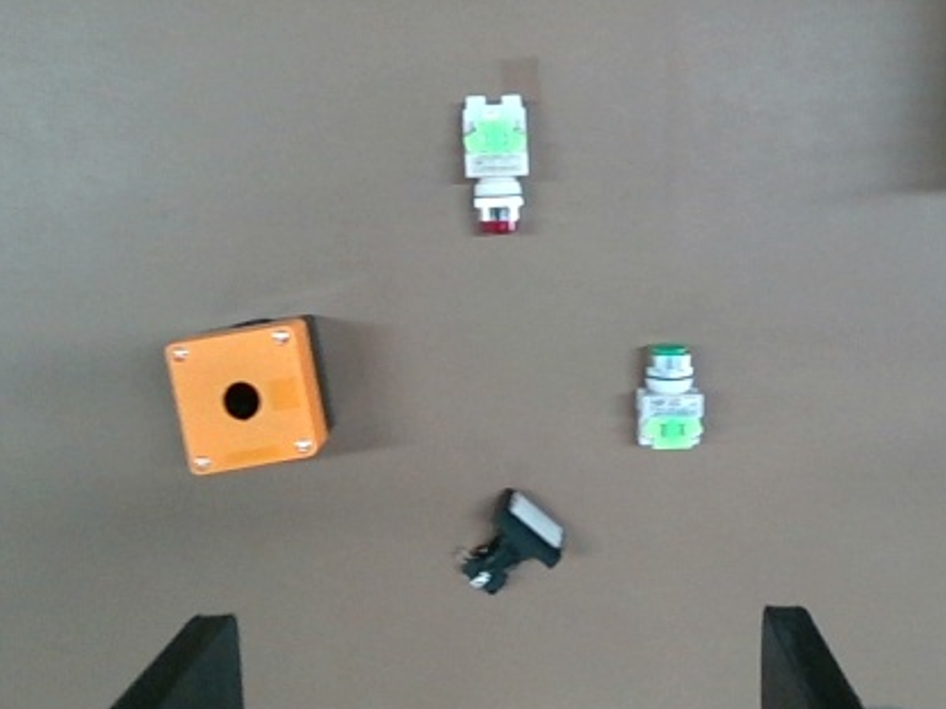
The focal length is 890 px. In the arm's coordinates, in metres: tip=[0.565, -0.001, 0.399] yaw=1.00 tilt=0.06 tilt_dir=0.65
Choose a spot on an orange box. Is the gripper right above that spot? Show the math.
Orange box: pixel (249, 390)
Spot straight below the gripper: (512, 326)
Offset right in the picture ≈ -0.151 m
Offset up in the picture ≈ -0.024 m
Picture right, in the arm's axes = (cos(yaw), sin(yaw)) = (cos(1.00), sin(1.00)) = (0.540, 0.841)
Picture up, in the arm's axes = (-sin(yaw), cos(yaw)) = (-0.841, 0.540)
Move = offset right × picture right + offset up × picture up = -0.151 × (0.540, 0.841) + (-0.024) × (-0.841, 0.540) = (-0.061, -0.140) m
New position = tip + move = (0.565, -0.001) + (-0.061, -0.140) = (0.504, -0.141) m
Distance to move = √((-0.061)² + (-0.140)²) = 0.153 m
Lined up (within 0.02 m)? 0.153 ≥ 0.02, so no
